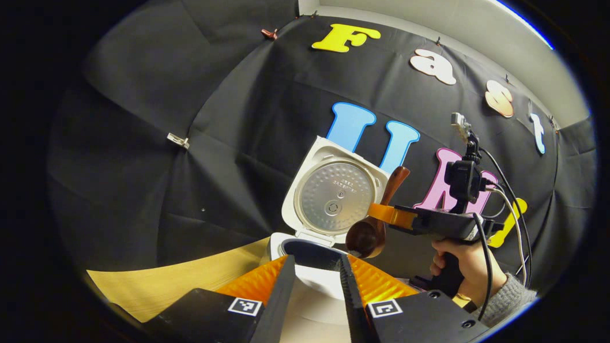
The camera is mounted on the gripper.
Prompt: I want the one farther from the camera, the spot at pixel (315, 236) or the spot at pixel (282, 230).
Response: the spot at pixel (282, 230)

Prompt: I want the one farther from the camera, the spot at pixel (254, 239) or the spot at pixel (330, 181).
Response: the spot at pixel (254, 239)

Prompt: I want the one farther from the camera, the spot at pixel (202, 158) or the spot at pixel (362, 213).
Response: the spot at pixel (202, 158)

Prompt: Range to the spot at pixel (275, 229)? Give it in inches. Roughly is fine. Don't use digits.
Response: twenty-eight inches

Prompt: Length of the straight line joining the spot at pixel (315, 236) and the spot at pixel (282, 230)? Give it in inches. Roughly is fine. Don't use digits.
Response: twelve inches

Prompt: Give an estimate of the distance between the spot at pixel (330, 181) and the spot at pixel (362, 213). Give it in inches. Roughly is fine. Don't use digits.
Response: five inches

